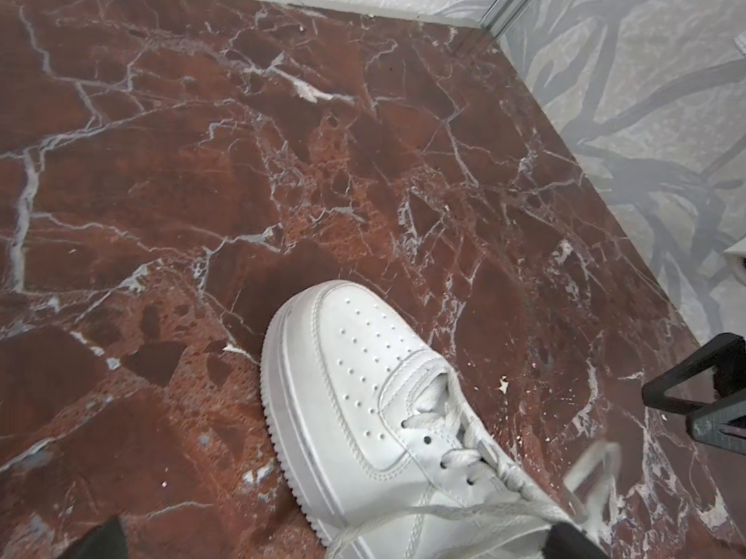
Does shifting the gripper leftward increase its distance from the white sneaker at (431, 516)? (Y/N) Y
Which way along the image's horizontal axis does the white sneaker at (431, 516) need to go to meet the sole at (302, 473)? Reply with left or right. left
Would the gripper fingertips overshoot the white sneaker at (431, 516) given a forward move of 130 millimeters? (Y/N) Y
